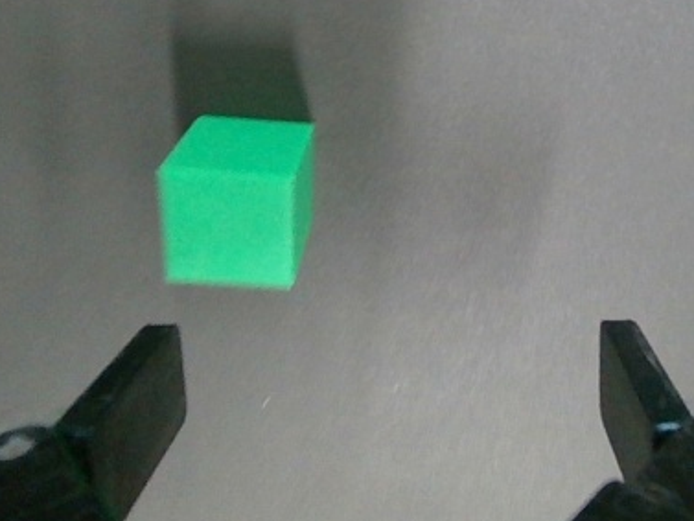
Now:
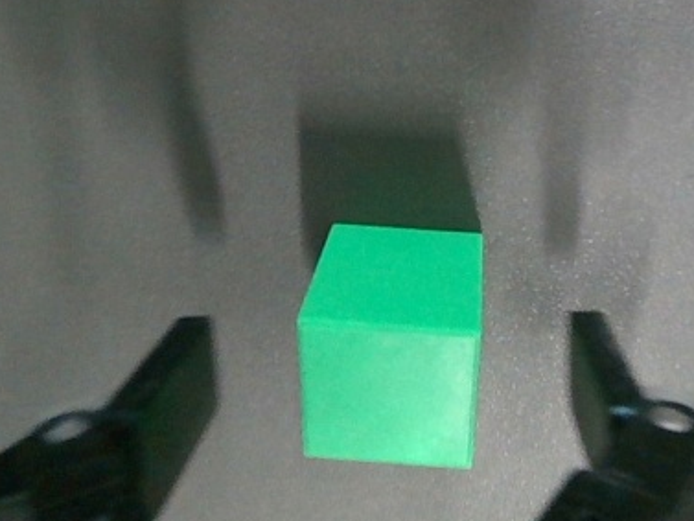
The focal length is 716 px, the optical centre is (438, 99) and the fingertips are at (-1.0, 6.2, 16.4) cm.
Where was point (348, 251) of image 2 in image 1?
[206, 132]
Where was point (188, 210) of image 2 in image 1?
[84, 103]
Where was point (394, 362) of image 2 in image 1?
[232, 200]
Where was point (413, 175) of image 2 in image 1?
[262, 79]
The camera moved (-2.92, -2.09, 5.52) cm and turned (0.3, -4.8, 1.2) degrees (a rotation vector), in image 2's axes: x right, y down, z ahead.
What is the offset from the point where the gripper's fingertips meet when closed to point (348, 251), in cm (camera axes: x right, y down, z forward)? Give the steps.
Match in image 1: (206, 132)
Lens distortion: small
With the camera's turn undone = (206, 132) rotated by (-0.3, 4.8, -1.2) degrees = (271, 139)
Parallax in y = 139 - 251 = -112 px
Pixels from centre = 139 - 99 = 40 px
Depth = (focal length × move down - pixels from centre × move ahead) / parallax = (716 × (-2.09) - 40 × 5.52) / (-112) = (-1496.44 - 220.8) / (-112) = -1717.24 / (-112) = 15.3 cm
Right of the camera = (x - centre x) × depth / focal length = (348 - 438) × 15.3 / 716 = -1.9 cm
Down from the camera = (y - centre y) × depth / focal length = (251 - 99) × 15.3 / 716 = 3.2 cm
Offset = (right, down, depth) - fingertips = (-1.9, 3.2, 15.3) - (-1.0, 6.2, 16.4) = (-0.9, -3.0, -1.1) cm
Would the fingertips close on that exact spot? no
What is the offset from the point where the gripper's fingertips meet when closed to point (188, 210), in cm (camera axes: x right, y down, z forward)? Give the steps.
Match in image 1: (84, 103)
Lens distortion: small
With the camera's turn undone = (84, 103) rotated by (-0.3, 4.8, -1.2) degrees = (156, 113)
Parallax in y = 113 - 210 = -97 px
Pixels from centre = 113 - 99 = 14 px
Depth = (focal length × move down - pixels from centre × move ahead) / parallax = (716 × (-2.09) - 14 × 5.52) / (-97) = (-1496.44 - 77.28) / (-97) = -1573.72 / (-97) = 16.2 cm
Right of the camera = (x - centre x) × depth / focal length = (188 - 438) × 16.2 / 716 = -5.7 cm
Down from the camera = (y - centre y) × depth / focal length = (210 - 99) × 16.2 / 716 = 2.5 cm
Offset = (right, down, depth) - fingertips = (-5.7, 2.5, 16.2) - (-1.0, 6.2, 16.4) = (-4.7, -3.7, -0.2) cm
Would the fingertips close on that exact spot? no
